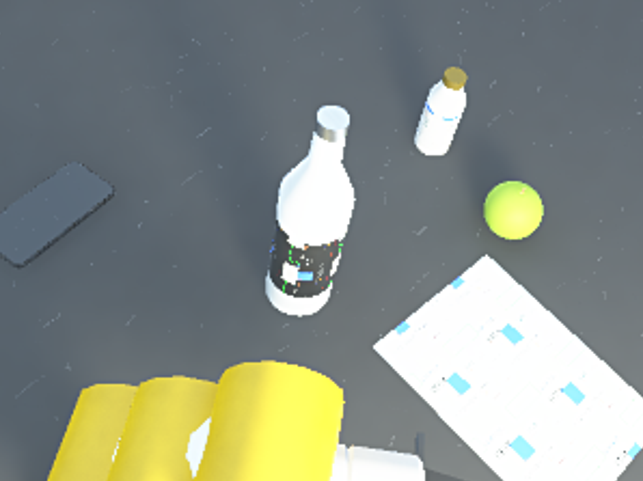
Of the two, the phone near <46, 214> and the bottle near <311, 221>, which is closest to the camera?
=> the bottle
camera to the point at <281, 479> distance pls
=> 56.2cm
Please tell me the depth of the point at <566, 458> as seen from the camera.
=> 89.4cm
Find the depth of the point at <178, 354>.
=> 91.2cm
